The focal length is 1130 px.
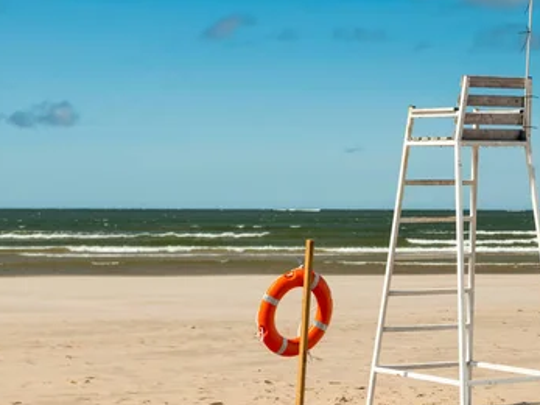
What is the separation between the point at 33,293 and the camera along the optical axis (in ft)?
66.3

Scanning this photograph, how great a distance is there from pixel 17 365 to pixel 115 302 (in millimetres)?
7174

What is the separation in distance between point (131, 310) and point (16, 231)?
50.8m

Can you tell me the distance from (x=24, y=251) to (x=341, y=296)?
22.9 metres

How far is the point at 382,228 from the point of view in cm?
7629

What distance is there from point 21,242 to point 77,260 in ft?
56.5

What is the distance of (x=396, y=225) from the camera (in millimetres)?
8014

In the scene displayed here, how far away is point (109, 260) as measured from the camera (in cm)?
3372

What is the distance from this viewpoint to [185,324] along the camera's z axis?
577 inches

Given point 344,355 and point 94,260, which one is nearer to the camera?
point 344,355

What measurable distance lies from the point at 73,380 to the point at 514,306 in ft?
31.0

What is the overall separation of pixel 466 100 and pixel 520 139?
0.59m

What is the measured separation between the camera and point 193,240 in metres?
52.0

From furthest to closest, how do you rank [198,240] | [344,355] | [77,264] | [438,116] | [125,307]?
[198,240], [77,264], [125,307], [344,355], [438,116]

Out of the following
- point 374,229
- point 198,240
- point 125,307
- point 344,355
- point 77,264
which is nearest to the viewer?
point 344,355

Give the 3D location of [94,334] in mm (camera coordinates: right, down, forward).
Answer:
(-2117, 1583, 13577)

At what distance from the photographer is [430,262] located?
33.9 meters

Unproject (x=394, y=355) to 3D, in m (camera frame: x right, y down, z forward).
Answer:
(1.34, 1.65, 12.11)

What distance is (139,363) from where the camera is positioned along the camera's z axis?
11.1 meters

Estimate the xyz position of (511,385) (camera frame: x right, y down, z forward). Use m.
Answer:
(2.16, 1.64, 10.07)

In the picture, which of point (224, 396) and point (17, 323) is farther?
point (17, 323)

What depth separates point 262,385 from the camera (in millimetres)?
9909

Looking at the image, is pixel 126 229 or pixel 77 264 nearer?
pixel 77 264
